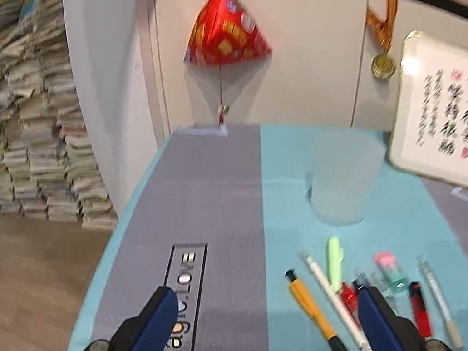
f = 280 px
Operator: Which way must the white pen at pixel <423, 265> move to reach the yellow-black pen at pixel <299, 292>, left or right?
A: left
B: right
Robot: A: left
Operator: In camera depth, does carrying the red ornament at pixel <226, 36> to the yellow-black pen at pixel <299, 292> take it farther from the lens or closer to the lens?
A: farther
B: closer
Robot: B: closer
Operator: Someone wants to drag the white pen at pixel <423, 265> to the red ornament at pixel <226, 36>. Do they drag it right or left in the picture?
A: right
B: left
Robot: B: left
